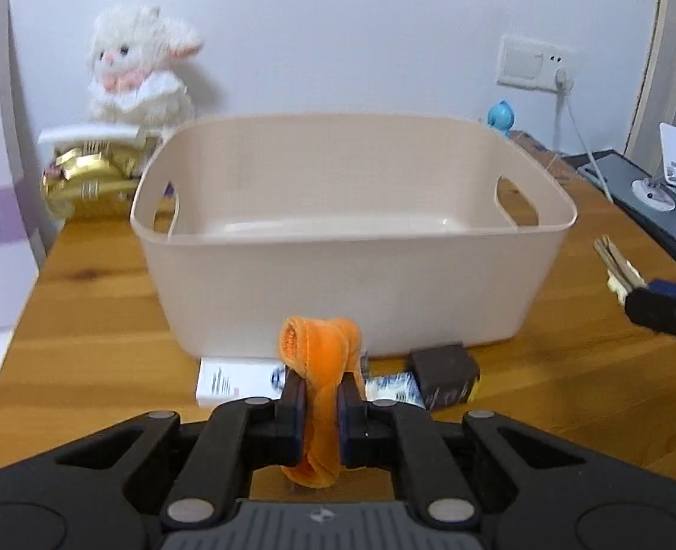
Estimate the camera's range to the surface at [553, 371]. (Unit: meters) 0.319
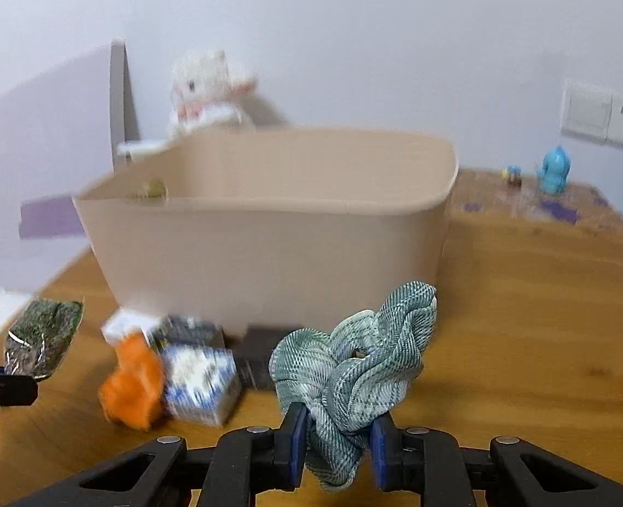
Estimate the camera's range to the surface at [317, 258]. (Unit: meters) 0.234
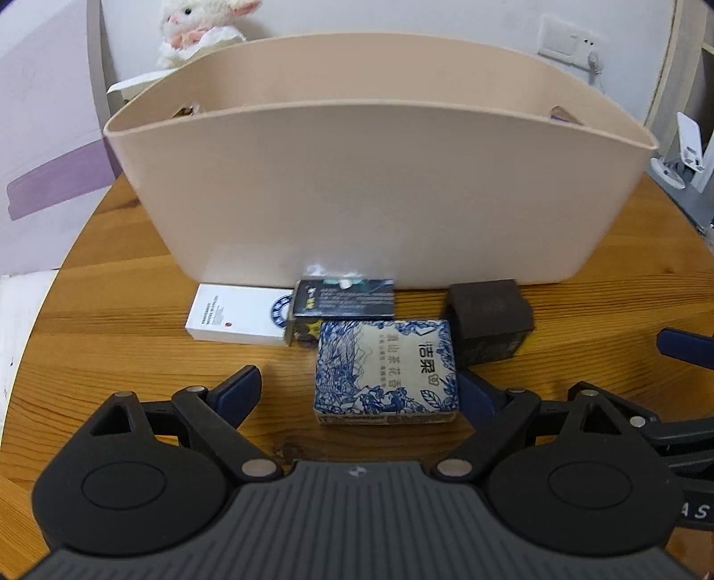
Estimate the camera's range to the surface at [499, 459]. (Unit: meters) 0.066
